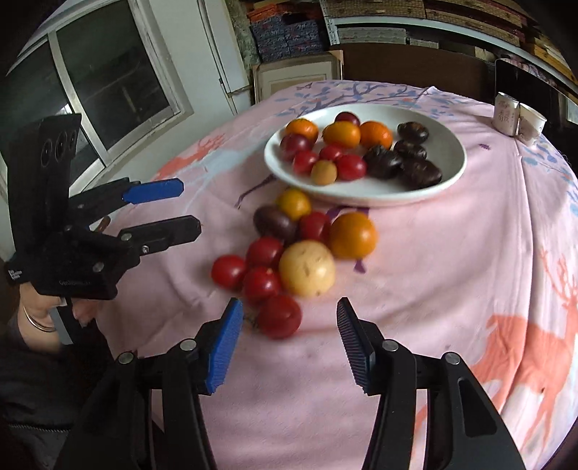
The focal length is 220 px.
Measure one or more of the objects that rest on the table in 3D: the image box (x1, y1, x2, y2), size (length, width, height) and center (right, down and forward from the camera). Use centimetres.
- yellow potato: [279, 240, 336, 297], [3.8, 3.5, 2.9], [1.4, 2.9, 15.9] cm

